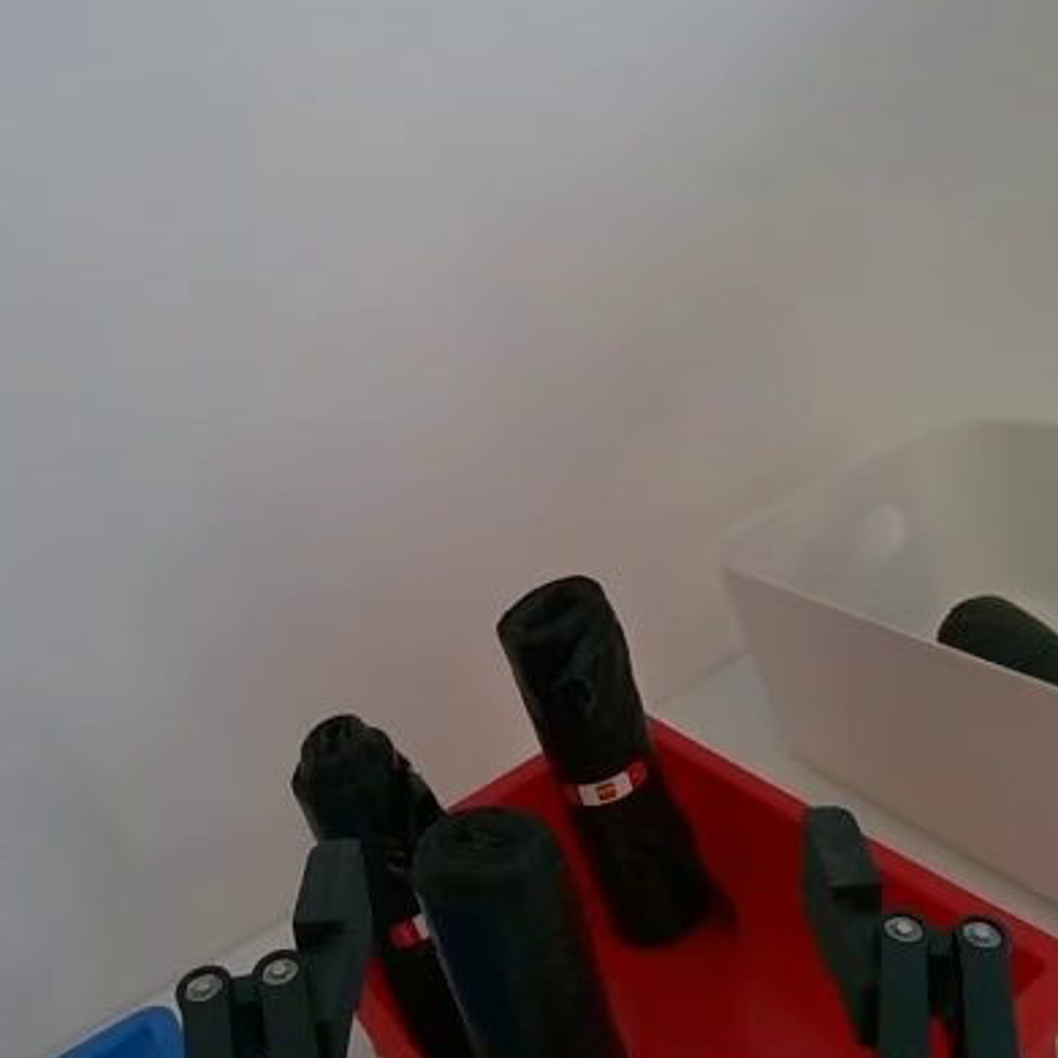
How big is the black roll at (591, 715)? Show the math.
True span ~ 15.2 cm
Edges: (542, 586), (677, 938)
Apparent span = sqrt((677 - 542)**2 + (938 - 586)**2) = 377 px
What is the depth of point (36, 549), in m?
0.445
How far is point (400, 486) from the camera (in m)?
0.525
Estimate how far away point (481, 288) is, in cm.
53.4
